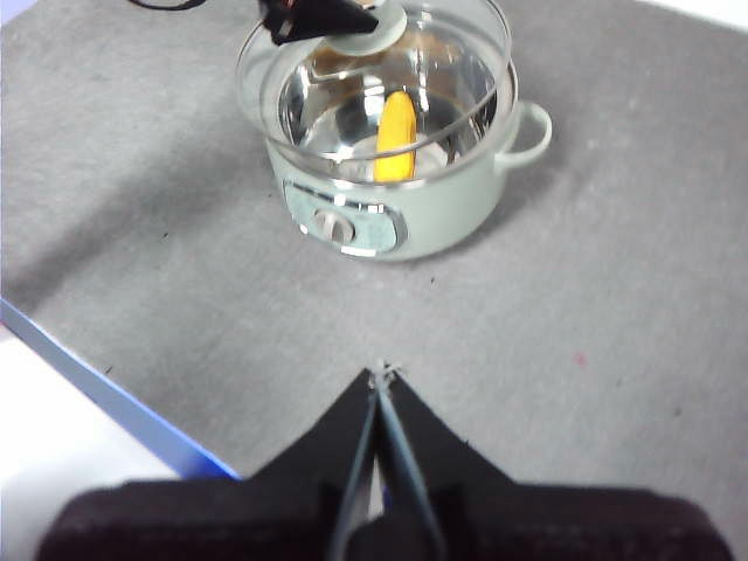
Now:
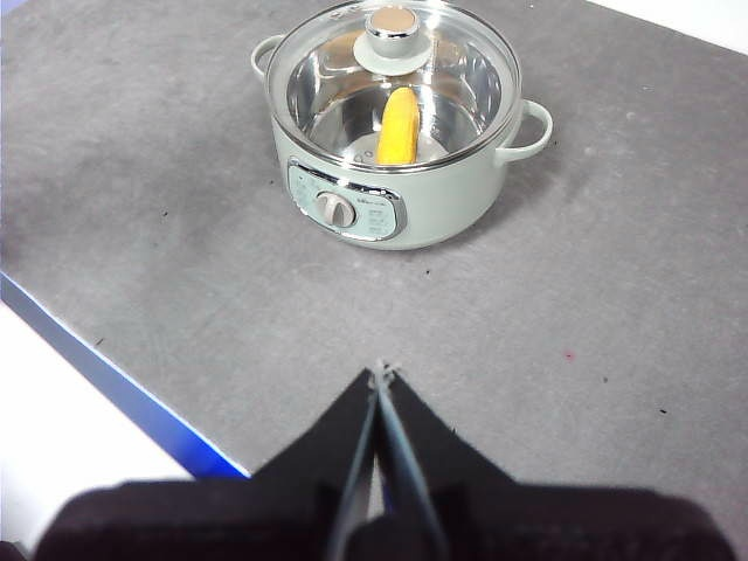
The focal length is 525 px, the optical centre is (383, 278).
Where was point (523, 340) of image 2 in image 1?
[532, 346]
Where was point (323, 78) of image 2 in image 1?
[314, 87]
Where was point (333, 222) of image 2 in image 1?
[333, 239]
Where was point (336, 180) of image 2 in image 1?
[332, 197]
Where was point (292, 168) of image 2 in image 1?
[288, 187]
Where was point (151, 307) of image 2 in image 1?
[157, 332]
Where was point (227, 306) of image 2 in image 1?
[233, 327]
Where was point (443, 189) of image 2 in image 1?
[443, 200]
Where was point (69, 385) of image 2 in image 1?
[82, 415]
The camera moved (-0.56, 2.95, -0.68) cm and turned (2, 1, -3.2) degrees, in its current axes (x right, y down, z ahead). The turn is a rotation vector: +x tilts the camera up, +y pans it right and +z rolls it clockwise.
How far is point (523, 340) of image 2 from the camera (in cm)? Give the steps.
In image 1: (532, 346)
Lens distortion: small
Without the rotation = (532, 346) rotated by (-2, -1, 3.2) degrees = (518, 372)
Shift in y = 372 - 340 = 32 px
Pixels from centre = 372 - 278 = 94 px
Depth = (focal length * move down - pixels from centre * move ahead) / shift = (525 * 2.95 - 94 * (-0.68)) / 32 = (1548.75 - (-63.92)) / 32 = 1612.67 / 32 = 50.4 cm
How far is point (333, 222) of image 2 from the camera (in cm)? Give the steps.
In image 1: (333, 239)
Lens distortion: small
Without the rotation = (333, 239) rotated by (-2, -1, 3.2) degrees = (326, 254)
Shift in y = 254 - 222 = 32 px
Pixels from centre = 254 - 278 = -24 px
Depth = (focal length * move down - pixels from centre * move ahead) / shift = (525 * 2.95 - (-24) * (-0.68)) / 32 = (1548.75 - 16.32) / 32 = 1532.43 / 32 = 47.9 cm
